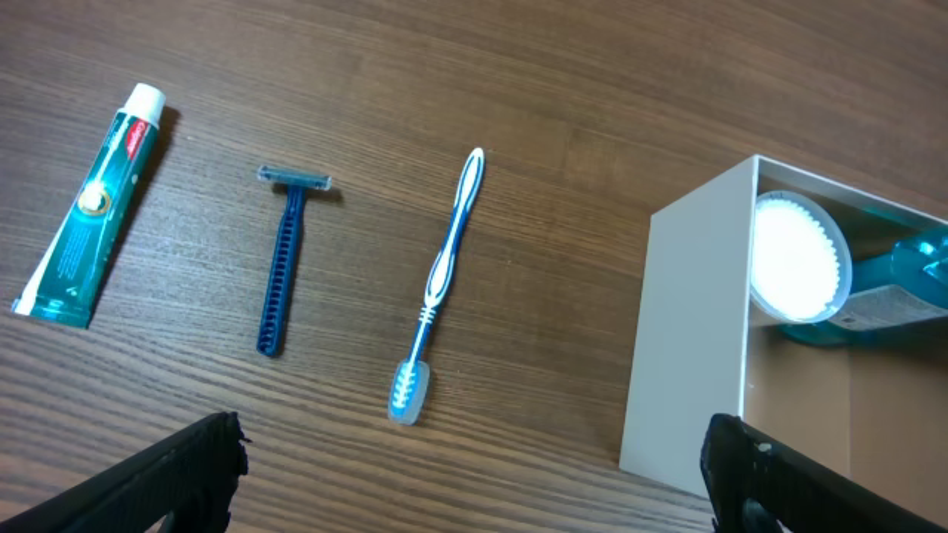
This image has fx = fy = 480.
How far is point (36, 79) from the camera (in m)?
0.289
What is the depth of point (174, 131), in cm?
30.0
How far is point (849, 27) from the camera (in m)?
0.462
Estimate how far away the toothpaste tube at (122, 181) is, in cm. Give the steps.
Actual size ≈ 13.8 cm
Edges: (47, 319), (164, 105)
Size in the image = sqrt((164 - 47)^2 + (319 - 105)^2) = 244 px
Depth = focal length * actual size / size in the image = 480 * 13.8 / 244 = 27.1 cm
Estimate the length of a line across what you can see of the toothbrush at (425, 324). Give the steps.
Actual size ≈ 18.1 cm
Edges: (400, 422), (469, 154)
Size in the image = sqrt((469 - 400)^2 + (422 - 154)^2) = 277 px
